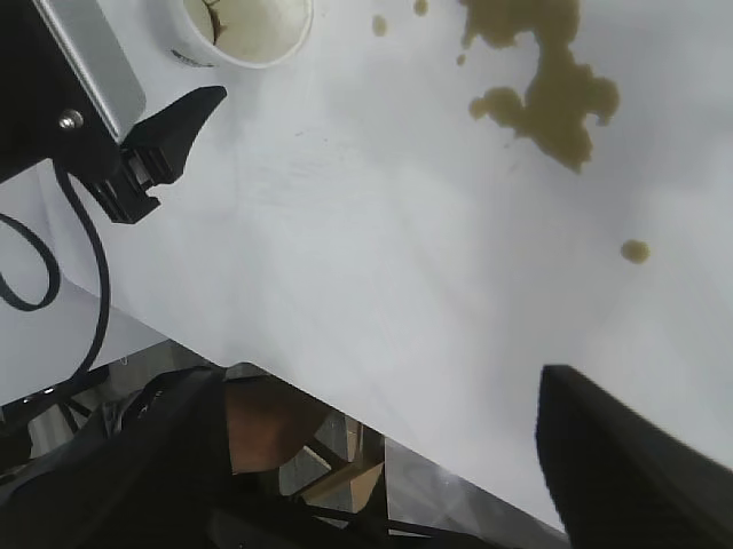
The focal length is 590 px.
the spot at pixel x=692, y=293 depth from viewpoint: 26 cm
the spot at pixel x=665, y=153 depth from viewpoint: 25 cm
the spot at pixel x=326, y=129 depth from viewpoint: 38 cm
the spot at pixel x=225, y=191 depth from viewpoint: 47 cm
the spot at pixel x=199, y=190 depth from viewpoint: 49 cm
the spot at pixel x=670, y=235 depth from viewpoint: 26 cm
